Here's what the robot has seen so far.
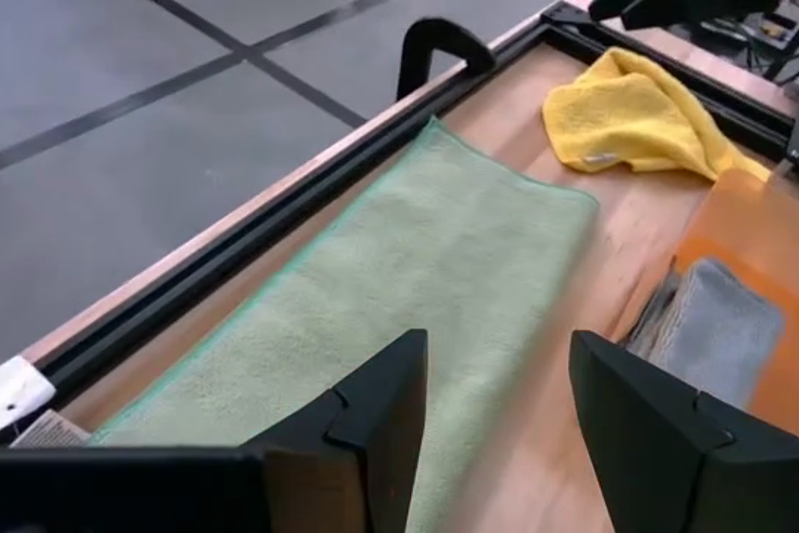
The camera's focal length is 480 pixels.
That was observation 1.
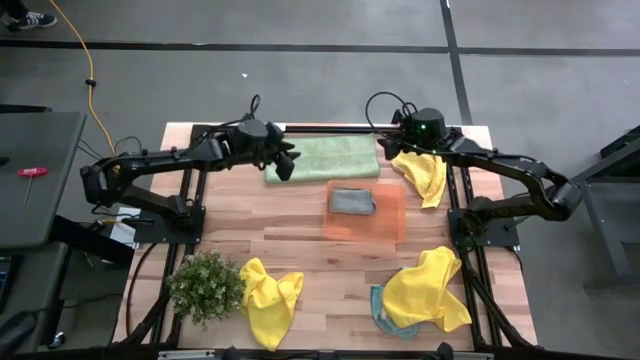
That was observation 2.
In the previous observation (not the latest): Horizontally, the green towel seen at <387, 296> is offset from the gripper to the left.
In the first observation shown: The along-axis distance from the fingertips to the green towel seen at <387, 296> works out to 20.1 centimetres.
